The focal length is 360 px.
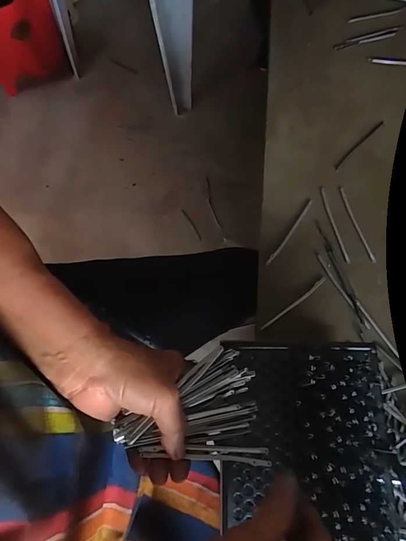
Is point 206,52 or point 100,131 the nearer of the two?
point 100,131

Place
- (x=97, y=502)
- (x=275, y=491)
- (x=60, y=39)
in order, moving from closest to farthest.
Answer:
1. (x=275, y=491)
2. (x=97, y=502)
3. (x=60, y=39)

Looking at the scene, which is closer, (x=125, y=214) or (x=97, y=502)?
(x=97, y=502)

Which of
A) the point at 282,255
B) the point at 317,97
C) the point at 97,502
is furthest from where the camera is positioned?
the point at 317,97

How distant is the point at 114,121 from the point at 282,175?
0.746m

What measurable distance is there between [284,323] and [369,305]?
4.30 inches

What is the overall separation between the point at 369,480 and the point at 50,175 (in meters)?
1.017

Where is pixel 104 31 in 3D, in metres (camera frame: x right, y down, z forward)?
(-0.330, -0.801, 1.221)

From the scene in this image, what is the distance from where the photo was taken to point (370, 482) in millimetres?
287

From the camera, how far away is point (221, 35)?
1.147 metres

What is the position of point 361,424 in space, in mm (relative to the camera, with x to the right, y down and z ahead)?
(130, 126, 299)

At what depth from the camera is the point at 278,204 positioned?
47.9 cm

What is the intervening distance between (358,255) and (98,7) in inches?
46.81

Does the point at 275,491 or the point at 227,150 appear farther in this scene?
the point at 227,150

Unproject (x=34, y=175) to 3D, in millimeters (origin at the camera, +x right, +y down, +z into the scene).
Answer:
(-482, -270, 1041)

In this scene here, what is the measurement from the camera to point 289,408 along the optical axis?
1.116 feet

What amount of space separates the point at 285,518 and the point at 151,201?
89.2 cm

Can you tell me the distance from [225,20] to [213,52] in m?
0.094

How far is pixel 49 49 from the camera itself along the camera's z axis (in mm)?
992

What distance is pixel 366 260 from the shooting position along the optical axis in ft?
1.526

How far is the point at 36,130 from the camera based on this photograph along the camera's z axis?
101.0 cm

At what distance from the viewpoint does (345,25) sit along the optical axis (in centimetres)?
56.4

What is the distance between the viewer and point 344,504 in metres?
0.282
